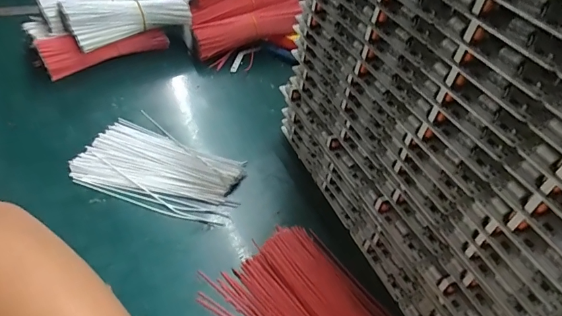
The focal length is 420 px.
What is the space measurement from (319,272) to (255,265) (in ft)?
0.174

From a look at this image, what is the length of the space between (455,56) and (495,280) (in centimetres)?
13.1

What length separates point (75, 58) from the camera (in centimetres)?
49.0

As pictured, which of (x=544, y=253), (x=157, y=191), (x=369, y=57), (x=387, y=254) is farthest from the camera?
(x=157, y=191)

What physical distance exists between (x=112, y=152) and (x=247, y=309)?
21.1 cm

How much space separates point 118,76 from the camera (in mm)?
521

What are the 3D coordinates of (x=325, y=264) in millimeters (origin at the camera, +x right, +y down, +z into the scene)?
(38, 91, 355)

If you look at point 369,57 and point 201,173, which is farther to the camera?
point 201,173

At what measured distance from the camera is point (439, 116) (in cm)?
25.3

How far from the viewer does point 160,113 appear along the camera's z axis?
0.479 m

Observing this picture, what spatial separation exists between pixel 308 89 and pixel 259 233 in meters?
0.142

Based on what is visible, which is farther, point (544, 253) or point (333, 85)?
point (333, 85)

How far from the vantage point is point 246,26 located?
1.743ft

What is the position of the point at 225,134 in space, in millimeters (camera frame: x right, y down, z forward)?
(-60, -25, 451)

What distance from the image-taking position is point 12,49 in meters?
0.524

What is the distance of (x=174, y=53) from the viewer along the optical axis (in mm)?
537

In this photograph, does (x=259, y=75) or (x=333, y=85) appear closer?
(x=333, y=85)

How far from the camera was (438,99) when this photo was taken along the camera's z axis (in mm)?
248

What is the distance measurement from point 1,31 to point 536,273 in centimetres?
62.1

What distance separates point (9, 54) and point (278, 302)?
18.24 inches

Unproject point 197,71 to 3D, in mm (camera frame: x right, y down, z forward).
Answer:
(-106, -110, 529)

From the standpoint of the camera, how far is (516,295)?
232 mm

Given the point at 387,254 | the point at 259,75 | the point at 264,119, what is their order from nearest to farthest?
the point at 387,254, the point at 264,119, the point at 259,75
